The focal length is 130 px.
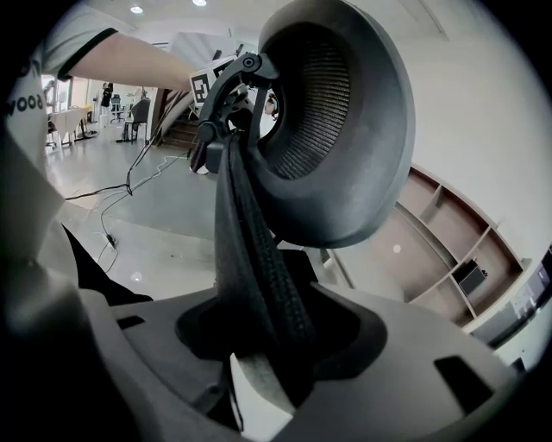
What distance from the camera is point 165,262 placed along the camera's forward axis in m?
0.851

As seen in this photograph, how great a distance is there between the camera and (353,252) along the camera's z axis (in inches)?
26.06

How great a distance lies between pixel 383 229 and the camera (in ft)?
2.413

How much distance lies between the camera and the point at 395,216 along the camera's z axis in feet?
2.184

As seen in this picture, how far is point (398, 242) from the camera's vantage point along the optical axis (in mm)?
632

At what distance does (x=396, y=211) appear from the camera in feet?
2.173

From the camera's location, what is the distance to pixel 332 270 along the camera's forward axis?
42.64 inches

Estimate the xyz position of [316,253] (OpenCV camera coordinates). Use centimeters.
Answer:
(31.3, 27.5, 101.8)

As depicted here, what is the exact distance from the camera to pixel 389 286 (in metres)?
0.556

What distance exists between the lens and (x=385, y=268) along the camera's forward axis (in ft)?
2.178
